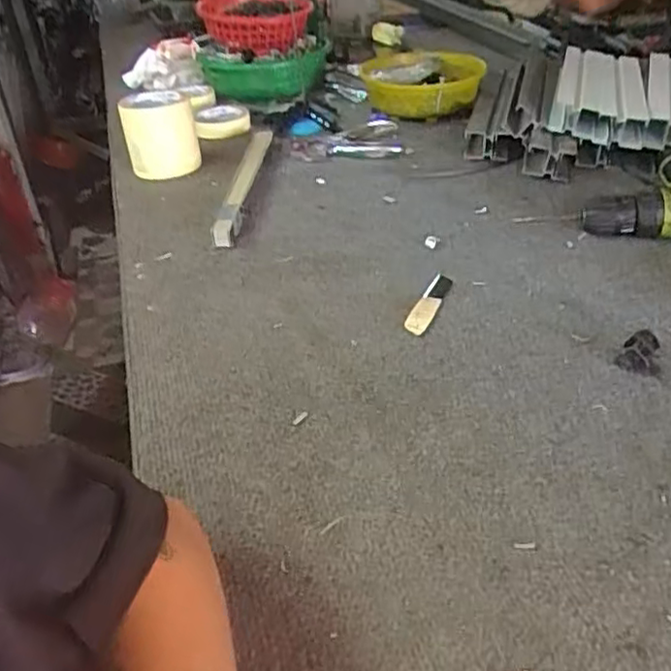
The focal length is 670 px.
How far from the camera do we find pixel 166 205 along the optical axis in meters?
0.80

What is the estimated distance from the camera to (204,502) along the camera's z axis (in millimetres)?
432

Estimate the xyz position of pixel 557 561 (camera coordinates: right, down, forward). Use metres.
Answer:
(0.128, 0.131, 0.385)

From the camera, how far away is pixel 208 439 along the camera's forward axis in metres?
0.48

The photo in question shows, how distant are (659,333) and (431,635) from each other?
33.4 centimetres

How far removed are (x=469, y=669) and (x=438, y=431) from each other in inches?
6.75

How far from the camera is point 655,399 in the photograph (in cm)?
49.3

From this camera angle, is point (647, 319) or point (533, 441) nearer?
point (533, 441)

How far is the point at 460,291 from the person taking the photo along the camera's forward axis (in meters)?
0.62

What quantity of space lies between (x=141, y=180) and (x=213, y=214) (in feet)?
0.50

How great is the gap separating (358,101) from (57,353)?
1448mm

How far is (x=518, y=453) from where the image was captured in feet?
1.49

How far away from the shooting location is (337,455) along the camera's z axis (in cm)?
46.2

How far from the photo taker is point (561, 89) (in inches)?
41.90

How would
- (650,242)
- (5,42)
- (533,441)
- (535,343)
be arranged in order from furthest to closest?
(5,42), (650,242), (535,343), (533,441)

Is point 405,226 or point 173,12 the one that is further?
point 173,12

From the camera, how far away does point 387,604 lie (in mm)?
369

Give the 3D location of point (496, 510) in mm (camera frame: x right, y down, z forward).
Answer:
(101, 109, 416)

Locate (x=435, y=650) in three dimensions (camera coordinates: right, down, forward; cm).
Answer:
(5.2, 16.3, 34.5)

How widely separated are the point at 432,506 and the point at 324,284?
0.925 ft

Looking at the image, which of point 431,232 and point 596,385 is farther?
point 431,232

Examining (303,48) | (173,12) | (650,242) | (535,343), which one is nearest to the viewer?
(535,343)

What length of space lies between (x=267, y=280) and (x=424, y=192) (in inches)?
9.79
